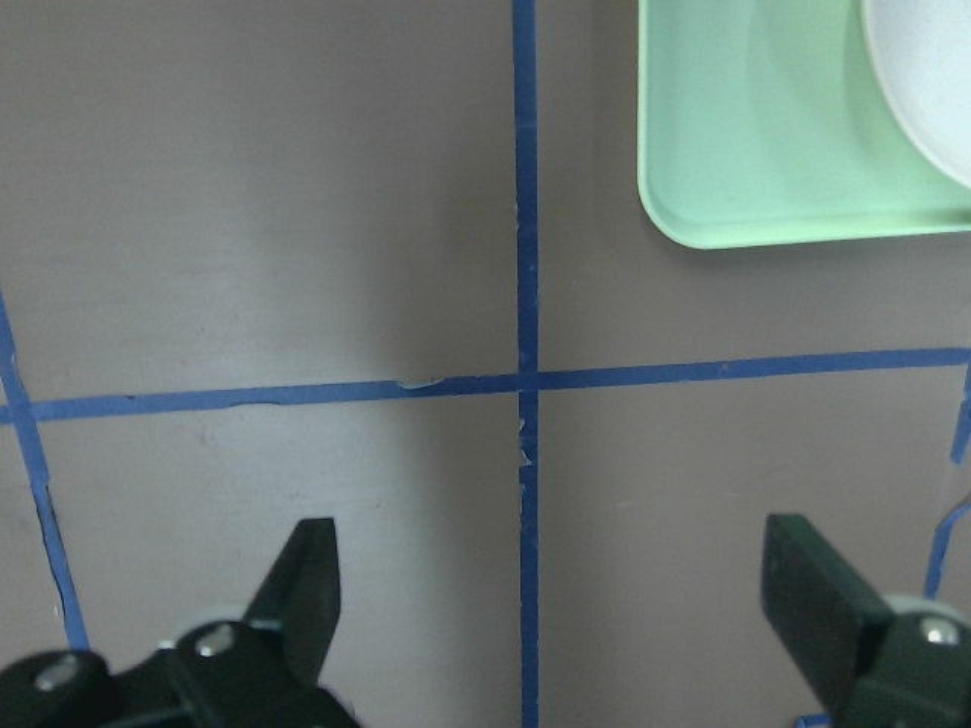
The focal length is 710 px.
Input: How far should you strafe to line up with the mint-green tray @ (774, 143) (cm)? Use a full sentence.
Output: For the fingers to line up with the mint-green tray, the hand should shift 11.1 cm to the right.
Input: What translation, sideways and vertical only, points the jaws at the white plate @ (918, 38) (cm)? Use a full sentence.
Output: Getting the TCP in line with the white plate takes 17.2 cm to the right and 14.7 cm up.
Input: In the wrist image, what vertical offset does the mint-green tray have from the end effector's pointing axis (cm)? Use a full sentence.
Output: Looking through the wrist camera, the vertical separation between the gripper's forward line and the mint-green tray is 10.2 cm up.
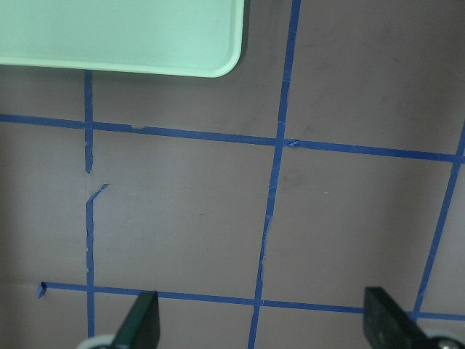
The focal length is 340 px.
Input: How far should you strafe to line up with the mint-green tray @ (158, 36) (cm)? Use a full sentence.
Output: For the fingers to line up with the mint-green tray, the hand should shift 10.3 cm to the left.
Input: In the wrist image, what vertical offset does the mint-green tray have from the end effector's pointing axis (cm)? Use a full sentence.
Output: Looking through the wrist camera, the vertical separation between the gripper's forward line and the mint-green tray is 19.6 cm up.
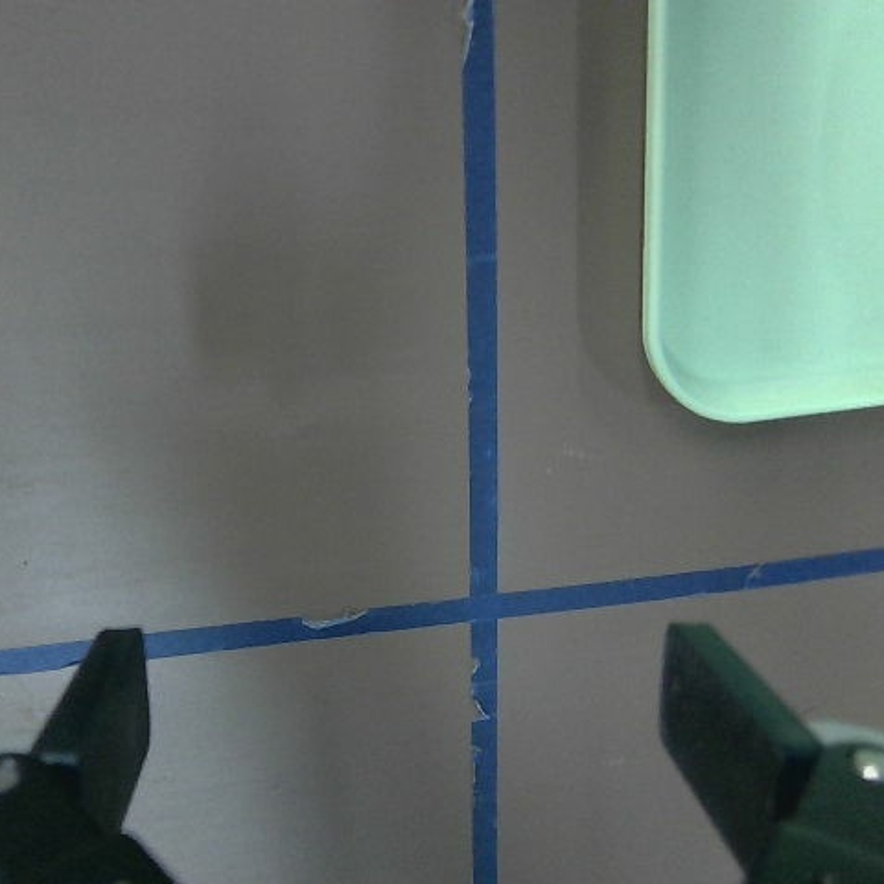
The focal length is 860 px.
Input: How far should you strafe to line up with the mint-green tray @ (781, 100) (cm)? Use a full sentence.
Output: For the fingers to line up with the mint-green tray, the hand should shift 11.9 cm to the right.
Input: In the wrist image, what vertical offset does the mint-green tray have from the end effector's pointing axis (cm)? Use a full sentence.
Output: Looking through the wrist camera, the vertical separation between the gripper's forward line and the mint-green tray is 11.8 cm up.
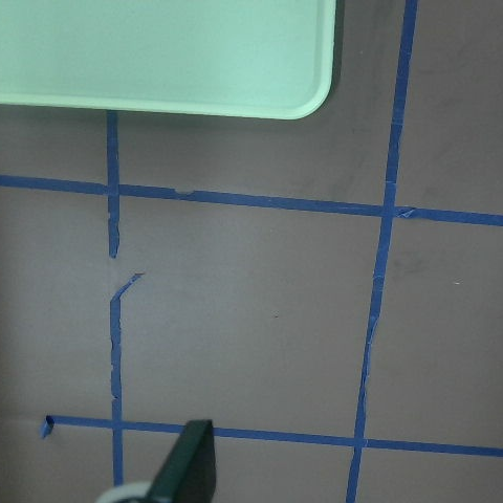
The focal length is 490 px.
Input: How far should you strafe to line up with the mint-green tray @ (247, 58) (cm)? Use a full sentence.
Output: For the fingers to line up with the mint-green tray, the hand should shift 7.6 cm to the left.
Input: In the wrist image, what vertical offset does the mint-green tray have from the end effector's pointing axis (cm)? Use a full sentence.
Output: Looking through the wrist camera, the vertical separation between the gripper's forward line and the mint-green tray is 19.2 cm up.
